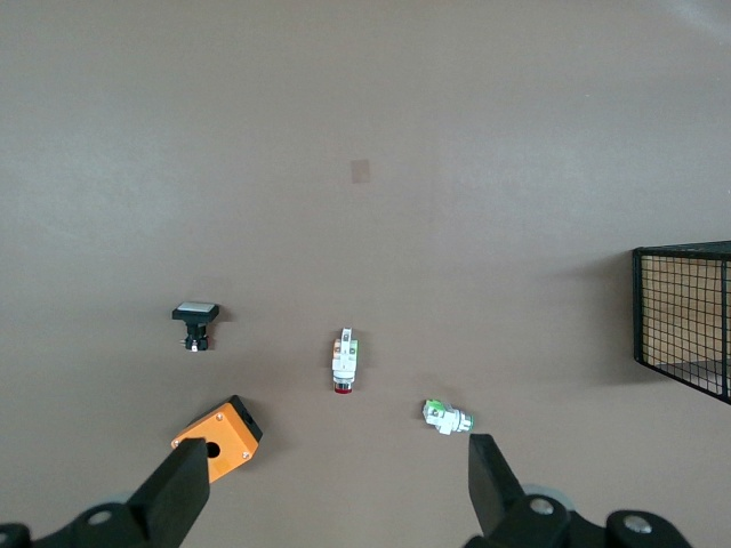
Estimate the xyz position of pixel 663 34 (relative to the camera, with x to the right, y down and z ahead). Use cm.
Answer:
(37.5, -31.2, 56.0)

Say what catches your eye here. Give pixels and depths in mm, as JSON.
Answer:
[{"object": "red button", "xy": [344, 362], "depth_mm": 564}, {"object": "white cap", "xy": [195, 320], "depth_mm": 559}]

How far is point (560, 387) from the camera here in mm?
608

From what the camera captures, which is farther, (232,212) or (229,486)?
(229,486)

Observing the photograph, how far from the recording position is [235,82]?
560 millimetres

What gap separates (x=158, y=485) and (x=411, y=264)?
49.0cm

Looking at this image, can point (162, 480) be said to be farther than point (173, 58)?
No

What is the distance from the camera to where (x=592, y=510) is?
24.72 inches

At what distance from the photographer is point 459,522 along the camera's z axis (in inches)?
24.68

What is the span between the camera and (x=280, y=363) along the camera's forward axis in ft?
1.969

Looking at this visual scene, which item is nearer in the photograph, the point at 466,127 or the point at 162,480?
the point at 162,480

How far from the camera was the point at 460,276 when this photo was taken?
59.0cm

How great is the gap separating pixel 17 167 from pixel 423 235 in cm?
53.3

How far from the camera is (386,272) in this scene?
58.9 centimetres

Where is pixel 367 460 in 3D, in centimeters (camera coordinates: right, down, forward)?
(-0.3, 25.4, 61.6)

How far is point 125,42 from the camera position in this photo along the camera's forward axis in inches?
21.78

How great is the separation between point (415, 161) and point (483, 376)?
0.994ft

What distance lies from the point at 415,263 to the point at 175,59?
401mm
